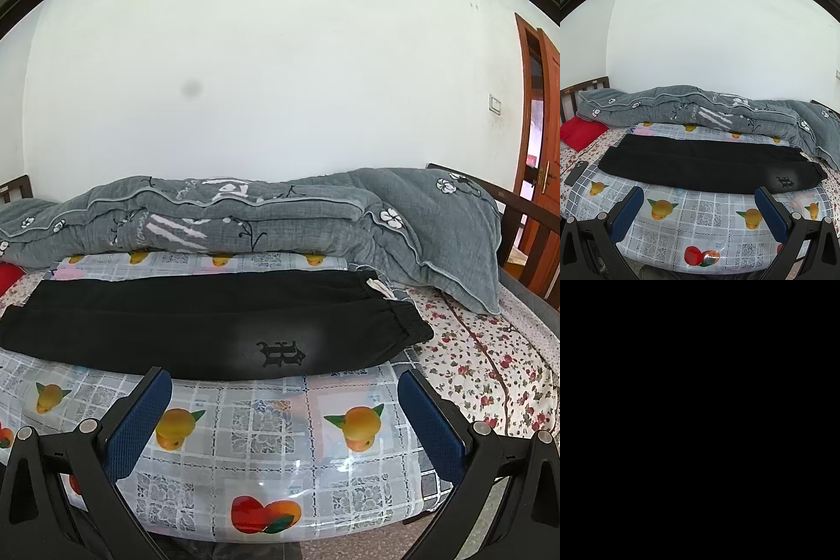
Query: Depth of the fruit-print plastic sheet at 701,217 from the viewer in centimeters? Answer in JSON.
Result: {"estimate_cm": 29.5}
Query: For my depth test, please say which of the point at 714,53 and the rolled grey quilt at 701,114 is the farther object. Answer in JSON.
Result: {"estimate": "point at 714,53"}
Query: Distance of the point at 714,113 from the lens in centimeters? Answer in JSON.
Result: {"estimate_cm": 67.0}
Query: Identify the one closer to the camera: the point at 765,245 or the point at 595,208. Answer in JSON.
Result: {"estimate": "point at 765,245"}
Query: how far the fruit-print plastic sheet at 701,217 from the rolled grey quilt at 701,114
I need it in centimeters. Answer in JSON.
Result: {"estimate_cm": 49.5}
